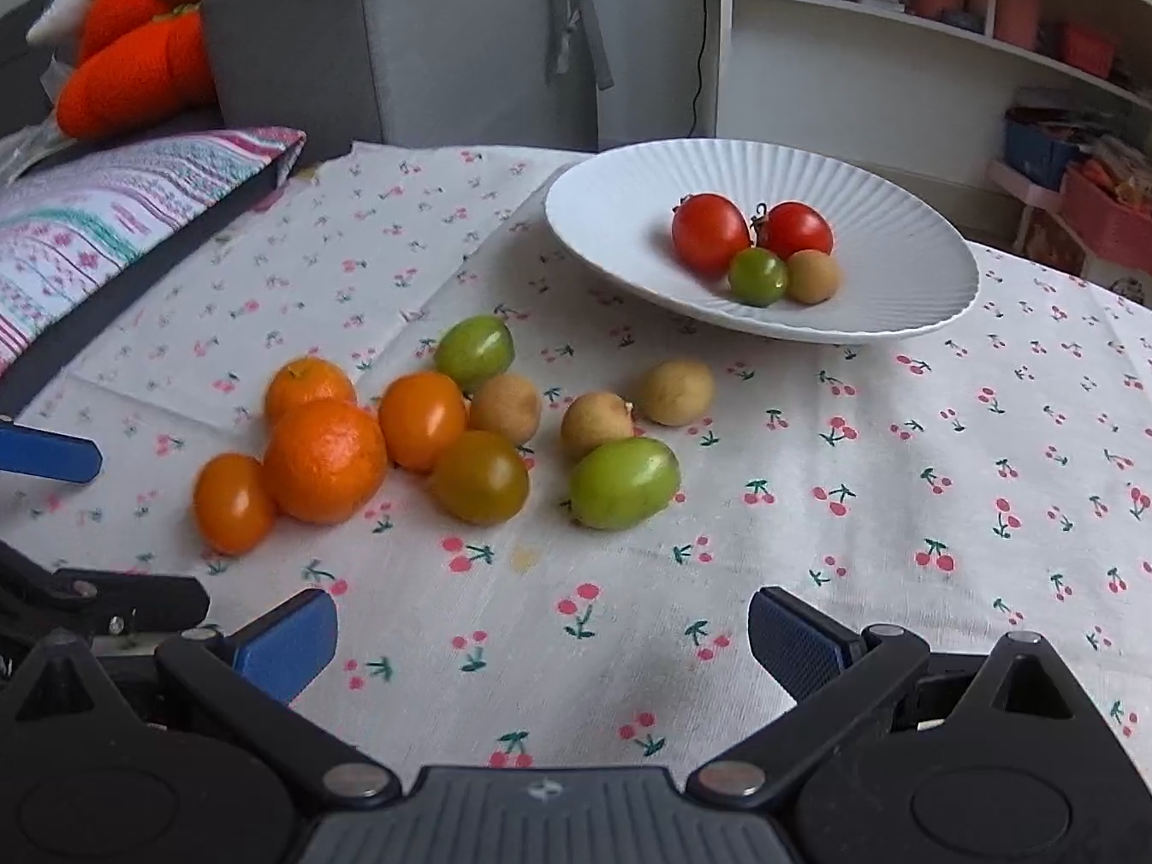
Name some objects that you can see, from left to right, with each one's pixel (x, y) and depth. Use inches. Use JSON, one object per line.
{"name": "orange cherry tomato", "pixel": [234, 510], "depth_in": 7.5}
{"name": "orange cherry tomato", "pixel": [421, 414], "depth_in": 8.4}
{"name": "green tomato", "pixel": [478, 348], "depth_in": 9.6}
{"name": "brownish green tomato", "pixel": [482, 479], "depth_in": 7.7}
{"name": "small tan round fruit", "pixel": [508, 404], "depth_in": 8.7}
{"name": "small tan round fruit", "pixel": [594, 420], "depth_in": 8.3}
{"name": "green tomato", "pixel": [620, 485], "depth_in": 7.5}
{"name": "small tan round fruit", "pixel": [674, 393], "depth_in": 8.7}
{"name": "red tomato", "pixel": [708, 230], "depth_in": 10.9}
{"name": "green tomato", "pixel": [757, 277], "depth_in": 10.3}
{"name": "red tomato", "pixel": [790, 228], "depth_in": 10.9}
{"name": "small tan round fruit", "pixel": [815, 277], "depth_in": 10.4}
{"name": "white plate", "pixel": [908, 271], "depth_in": 10.4}
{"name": "blue plastic basket", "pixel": [1030, 151], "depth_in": 34.1}

